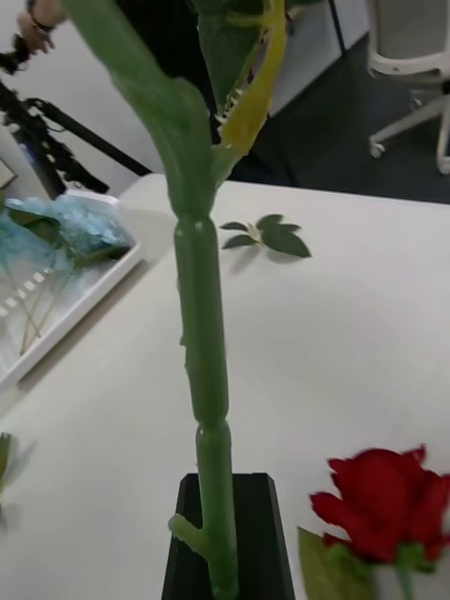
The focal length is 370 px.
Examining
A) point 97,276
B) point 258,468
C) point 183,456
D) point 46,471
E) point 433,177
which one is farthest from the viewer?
point 433,177

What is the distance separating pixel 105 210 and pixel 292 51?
8.789 feet

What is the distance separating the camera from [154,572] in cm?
30.8

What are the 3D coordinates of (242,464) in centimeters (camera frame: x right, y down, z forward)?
(2.0, 14.9, 33.4)

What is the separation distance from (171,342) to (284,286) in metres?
0.167

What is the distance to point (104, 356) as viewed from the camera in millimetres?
543

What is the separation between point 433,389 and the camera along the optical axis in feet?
0.980

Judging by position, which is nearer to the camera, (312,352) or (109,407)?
(312,352)

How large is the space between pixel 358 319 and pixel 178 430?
0.728 ft

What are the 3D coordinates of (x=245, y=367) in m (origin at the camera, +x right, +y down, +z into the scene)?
(0.027, 0.072, 0.407)

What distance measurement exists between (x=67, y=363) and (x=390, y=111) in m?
2.272

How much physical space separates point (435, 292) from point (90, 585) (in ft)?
1.376

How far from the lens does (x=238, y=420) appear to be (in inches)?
14.43

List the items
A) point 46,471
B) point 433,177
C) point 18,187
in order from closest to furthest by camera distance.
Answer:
point 46,471 → point 433,177 → point 18,187

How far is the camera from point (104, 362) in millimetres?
534

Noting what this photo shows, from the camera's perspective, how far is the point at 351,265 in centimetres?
43.0

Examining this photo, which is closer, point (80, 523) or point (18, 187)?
point (80, 523)

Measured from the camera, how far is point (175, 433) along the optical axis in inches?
15.43

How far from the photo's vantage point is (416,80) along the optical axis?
4.735 ft

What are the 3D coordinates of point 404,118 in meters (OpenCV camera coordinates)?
(0.876, -0.870, 1.734)

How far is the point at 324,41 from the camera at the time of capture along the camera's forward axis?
2.785 metres

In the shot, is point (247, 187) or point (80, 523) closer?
point (80, 523)

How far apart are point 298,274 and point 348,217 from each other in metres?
0.108
